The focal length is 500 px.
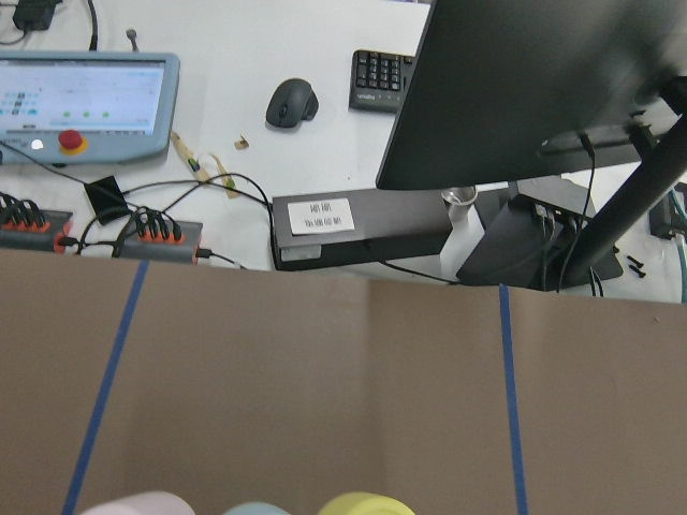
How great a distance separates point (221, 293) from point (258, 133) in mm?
343

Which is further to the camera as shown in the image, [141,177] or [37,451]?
[141,177]

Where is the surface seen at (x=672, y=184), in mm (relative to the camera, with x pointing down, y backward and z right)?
(-73, -503, 333)

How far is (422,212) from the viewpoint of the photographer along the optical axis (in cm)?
64.9

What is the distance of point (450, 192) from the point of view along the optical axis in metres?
0.686

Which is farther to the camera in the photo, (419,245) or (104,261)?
(419,245)

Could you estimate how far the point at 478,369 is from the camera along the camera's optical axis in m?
0.512

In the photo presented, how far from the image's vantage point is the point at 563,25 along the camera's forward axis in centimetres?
39.5

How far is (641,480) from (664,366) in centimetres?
12.8

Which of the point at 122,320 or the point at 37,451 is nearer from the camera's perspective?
the point at 37,451

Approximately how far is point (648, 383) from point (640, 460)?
0.083 meters

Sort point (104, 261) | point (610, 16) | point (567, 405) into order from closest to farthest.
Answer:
1. point (610, 16)
2. point (567, 405)
3. point (104, 261)

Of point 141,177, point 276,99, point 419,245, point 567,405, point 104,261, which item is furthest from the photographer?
point 276,99

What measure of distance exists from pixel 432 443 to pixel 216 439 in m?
0.202

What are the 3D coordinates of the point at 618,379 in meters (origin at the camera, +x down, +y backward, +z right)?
(0.130, -0.520, 0.288)

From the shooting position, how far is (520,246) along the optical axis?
0.669m

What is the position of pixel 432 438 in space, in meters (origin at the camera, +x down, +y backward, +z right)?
(0.175, -0.475, 0.083)

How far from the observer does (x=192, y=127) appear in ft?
2.540

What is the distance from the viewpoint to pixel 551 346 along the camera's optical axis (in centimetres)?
53.1

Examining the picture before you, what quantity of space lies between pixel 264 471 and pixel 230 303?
6.72 inches

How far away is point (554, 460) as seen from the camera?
47.4cm

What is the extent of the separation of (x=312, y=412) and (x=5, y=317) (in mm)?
322

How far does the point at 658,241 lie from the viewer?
741 mm
